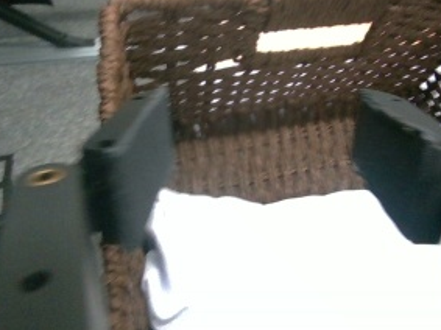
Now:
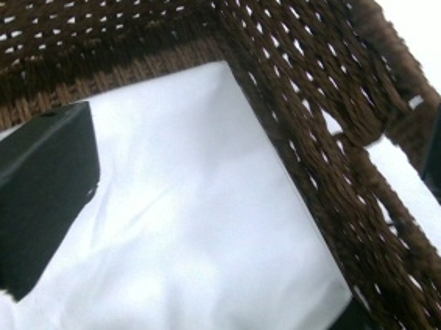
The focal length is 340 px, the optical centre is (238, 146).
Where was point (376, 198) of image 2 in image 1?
out of view
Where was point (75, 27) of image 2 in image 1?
[331, 85]
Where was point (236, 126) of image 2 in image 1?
hidden
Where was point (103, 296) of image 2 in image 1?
[342, 282]
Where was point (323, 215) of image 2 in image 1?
out of view
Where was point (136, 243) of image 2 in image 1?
[364, 251]
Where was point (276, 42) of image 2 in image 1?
out of view
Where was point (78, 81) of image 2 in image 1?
[321, 123]
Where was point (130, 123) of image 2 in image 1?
hidden
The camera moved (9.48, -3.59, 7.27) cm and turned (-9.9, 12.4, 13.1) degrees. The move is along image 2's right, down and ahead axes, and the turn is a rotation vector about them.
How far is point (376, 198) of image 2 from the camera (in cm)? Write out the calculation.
Match in image 1: out of view, so can't triangulate
Depth ≈ 16.4 cm
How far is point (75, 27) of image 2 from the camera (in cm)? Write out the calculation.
Match in image 1: (331, 85)
Lens distortion: small
Corrected for the turn = (331, 85) rotated by (9.9, -12.4, -13.1) degrees = (235, 13)
Parallax in x = 235 - 75 = 160 px
Pixels from centre = 235 - 238 = -3 px
Depth = (focal length · move right - pixels from centre · move ahead) / parallax = (340 · 9.48 - (-3) · 7.27) / 160 = (3223.2 - (-21.81)) / 160 = 3245.01 / 160 = 20.3 cm
